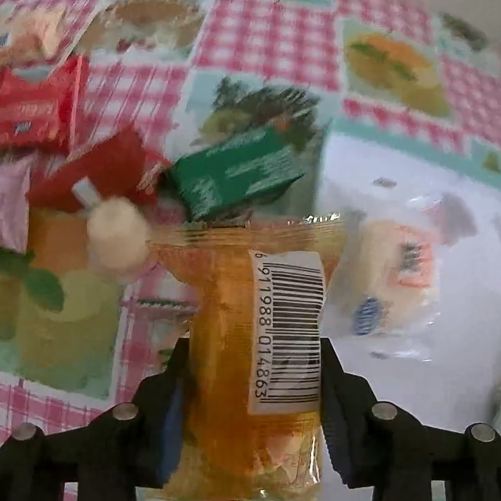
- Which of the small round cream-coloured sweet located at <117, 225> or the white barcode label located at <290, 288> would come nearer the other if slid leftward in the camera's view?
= the white barcode label
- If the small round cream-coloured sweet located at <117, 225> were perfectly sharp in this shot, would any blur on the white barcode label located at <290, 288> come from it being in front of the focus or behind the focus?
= in front of the focus
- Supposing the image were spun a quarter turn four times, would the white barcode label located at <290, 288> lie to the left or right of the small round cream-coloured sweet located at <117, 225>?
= right
